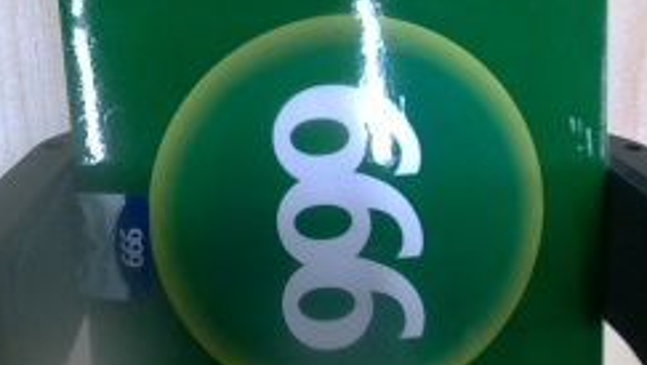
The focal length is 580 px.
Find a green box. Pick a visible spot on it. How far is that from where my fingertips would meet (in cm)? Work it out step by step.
Where the fingertips would meet: at (329, 155), depth ≈ 11.2 cm
Green box: at (336, 51), depth ≈ 7.7 cm
Ahead = object depth − fingertip depth = 7.7 − 11.2 = -3.5 cm
Right of the fingertips ≈ -0.2 cm
Down from the fingertips ≈ -1.6 cm
Distance = √(ahead² + right² + down²) = √((-3.5)² + (-0.2)² + (-1.6)²) = 3.9 cm
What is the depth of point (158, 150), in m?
0.079
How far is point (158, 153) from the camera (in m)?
0.079
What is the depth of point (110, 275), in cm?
8.2
